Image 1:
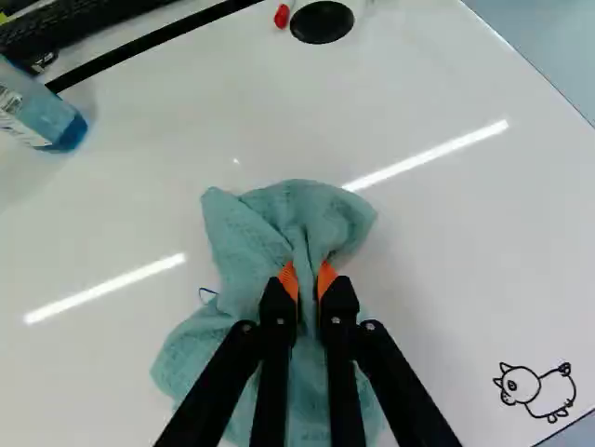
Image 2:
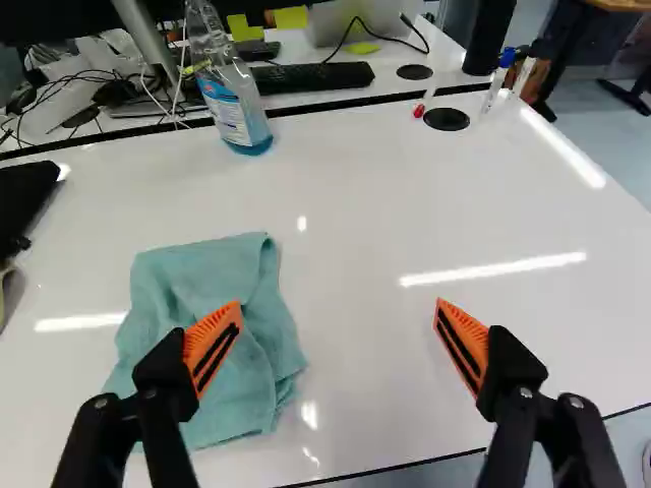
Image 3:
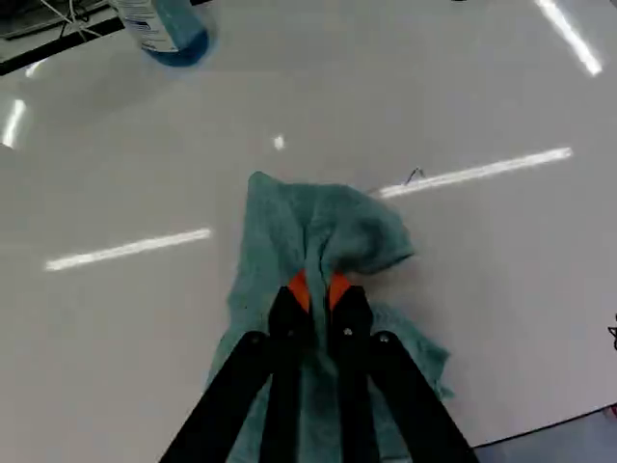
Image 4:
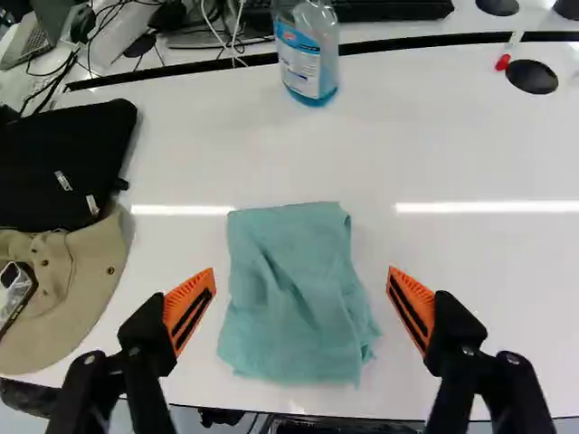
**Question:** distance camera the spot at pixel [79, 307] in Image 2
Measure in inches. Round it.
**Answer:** About 11 inches

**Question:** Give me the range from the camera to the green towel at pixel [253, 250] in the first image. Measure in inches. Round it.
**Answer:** About 7 inches

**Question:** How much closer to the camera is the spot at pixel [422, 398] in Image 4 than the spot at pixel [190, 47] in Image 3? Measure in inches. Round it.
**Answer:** 2 inches

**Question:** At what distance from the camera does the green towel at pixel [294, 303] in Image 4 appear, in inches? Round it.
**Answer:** About 10 inches

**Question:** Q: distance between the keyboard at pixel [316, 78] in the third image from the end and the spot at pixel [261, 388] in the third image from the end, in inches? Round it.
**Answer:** About 25 inches

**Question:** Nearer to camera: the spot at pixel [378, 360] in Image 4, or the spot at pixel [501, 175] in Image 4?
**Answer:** The spot at pixel [378, 360] in Image 4

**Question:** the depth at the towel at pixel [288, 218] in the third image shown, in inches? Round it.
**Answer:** About 8 inches

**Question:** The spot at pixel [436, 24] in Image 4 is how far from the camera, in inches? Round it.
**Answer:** About 17 inches

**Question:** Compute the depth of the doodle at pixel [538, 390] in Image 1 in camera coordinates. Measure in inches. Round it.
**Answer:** About 7 inches

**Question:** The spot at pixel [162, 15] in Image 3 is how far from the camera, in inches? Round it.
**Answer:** About 10 inches

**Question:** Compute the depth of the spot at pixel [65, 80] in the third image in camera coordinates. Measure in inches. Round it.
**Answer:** About 13 inches

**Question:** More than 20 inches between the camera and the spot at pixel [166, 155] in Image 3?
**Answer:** No

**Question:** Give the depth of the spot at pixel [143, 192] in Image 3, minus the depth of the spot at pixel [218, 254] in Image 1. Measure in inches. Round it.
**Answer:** 2 inches

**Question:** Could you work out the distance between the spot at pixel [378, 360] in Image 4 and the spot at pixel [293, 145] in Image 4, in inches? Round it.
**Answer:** About 13 inches

